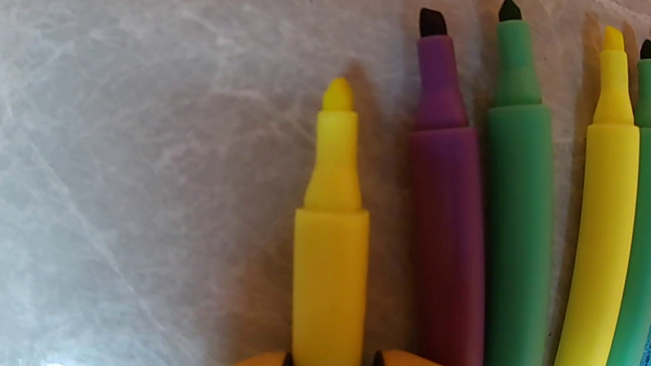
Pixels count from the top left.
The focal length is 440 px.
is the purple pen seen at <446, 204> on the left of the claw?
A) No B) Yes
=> A
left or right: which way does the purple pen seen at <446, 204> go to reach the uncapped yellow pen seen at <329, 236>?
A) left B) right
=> A
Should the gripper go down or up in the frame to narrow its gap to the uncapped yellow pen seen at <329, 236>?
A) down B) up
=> B
